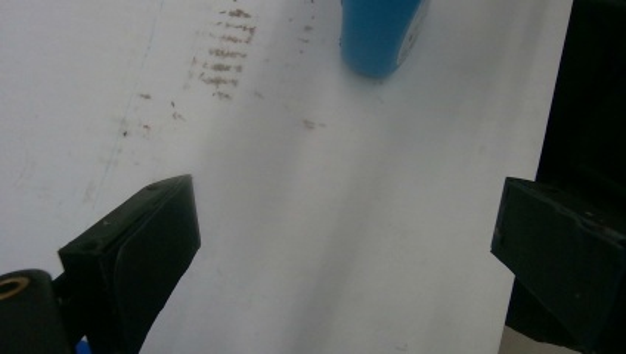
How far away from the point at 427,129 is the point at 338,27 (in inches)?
3.97

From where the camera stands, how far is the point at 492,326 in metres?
0.211

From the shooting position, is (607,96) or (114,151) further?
(607,96)

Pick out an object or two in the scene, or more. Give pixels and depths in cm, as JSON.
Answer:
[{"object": "bottle", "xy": [380, 37], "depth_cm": 17.9}]

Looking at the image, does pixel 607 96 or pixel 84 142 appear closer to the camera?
pixel 84 142

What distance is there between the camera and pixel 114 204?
231 millimetres

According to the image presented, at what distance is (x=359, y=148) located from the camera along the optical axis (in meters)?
0.229

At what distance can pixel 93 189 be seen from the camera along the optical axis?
0.233 m

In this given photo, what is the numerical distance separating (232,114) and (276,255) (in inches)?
4.23

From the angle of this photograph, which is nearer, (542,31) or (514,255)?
(514,255)

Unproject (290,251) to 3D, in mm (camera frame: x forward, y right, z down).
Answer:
(222, -16, 51)

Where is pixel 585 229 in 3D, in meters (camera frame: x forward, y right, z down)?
(0.062, 0.053, 0.010)

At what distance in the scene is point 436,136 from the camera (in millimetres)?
228

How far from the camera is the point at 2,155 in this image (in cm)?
24.0

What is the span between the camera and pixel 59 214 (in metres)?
0.232

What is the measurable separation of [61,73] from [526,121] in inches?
13.77

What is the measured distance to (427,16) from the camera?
0.239 meters

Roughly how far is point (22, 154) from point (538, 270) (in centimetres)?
32.0
